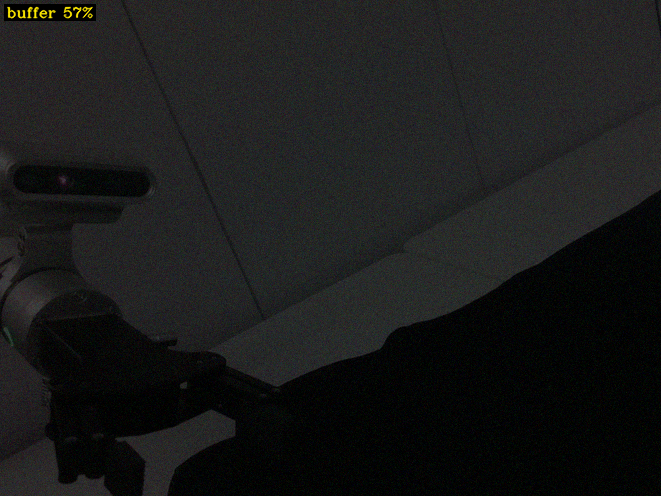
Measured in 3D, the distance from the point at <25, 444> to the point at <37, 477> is 110 mm.
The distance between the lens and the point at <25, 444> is 743 mm.
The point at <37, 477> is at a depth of 650 mm.
